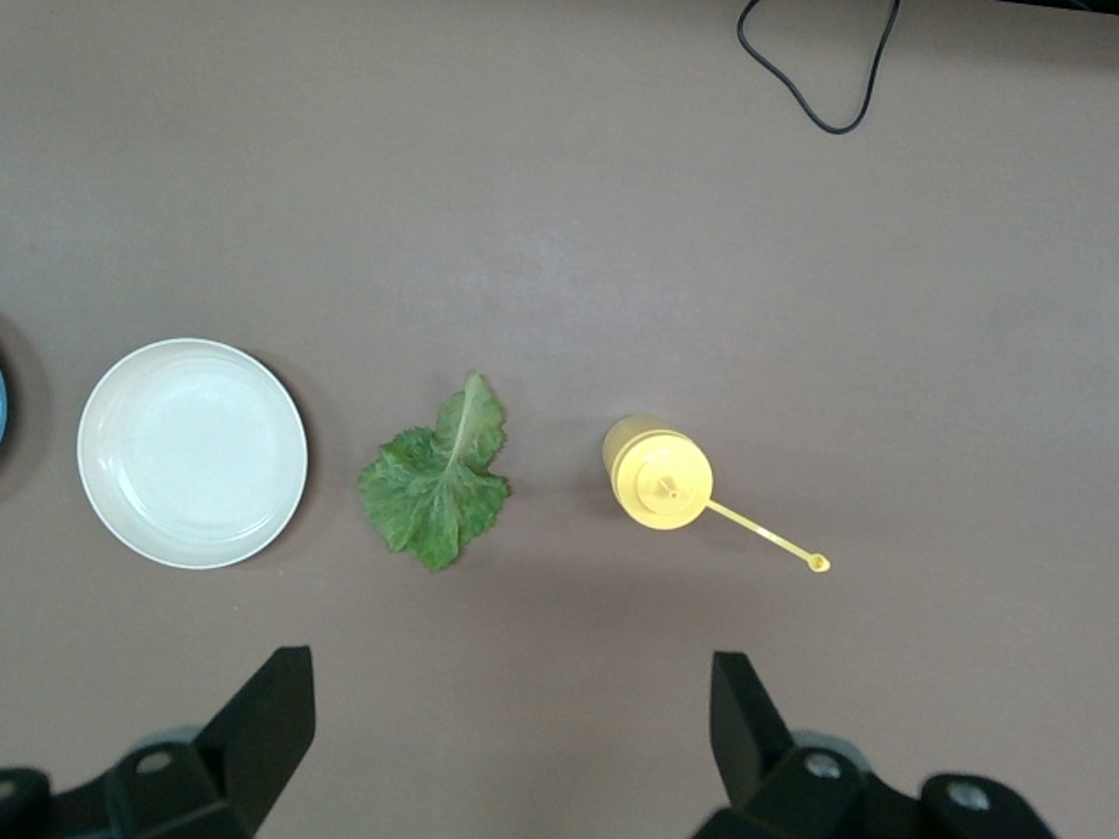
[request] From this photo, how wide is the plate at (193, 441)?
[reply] 19.6 centimeters or so.
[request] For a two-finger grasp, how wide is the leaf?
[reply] 14.0 centimeters wide.
